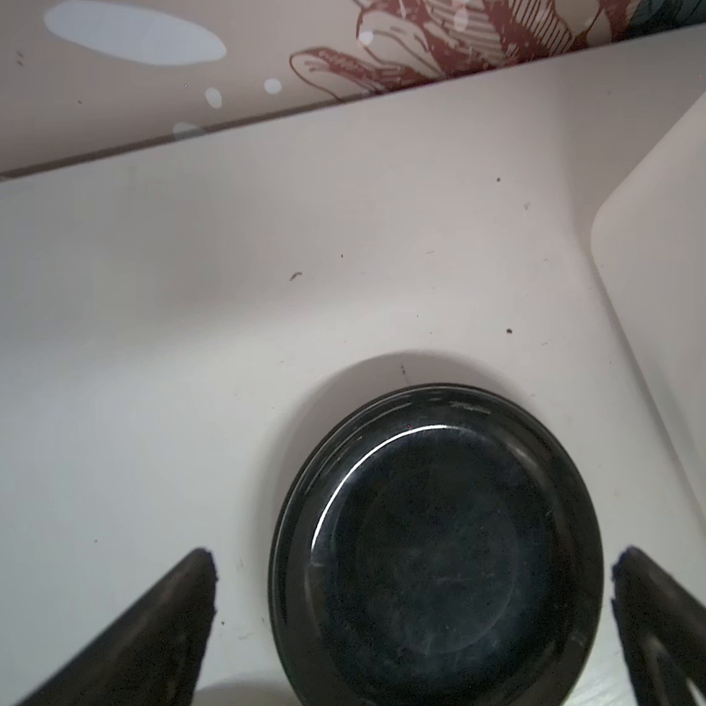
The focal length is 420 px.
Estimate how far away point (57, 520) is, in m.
0.19
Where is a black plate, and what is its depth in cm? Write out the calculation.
Pixel: (438, 559)
Edges: (272, 548), (601, 548)
Apparent size = 601 - 272 = 329 px
Actual size ≈ 14.9 cm
Depth = focal length × actual size / apparent size = 420 × 14.9 / 329 = 19.0 cm
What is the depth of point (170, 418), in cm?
20.2
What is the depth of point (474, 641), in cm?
19.7
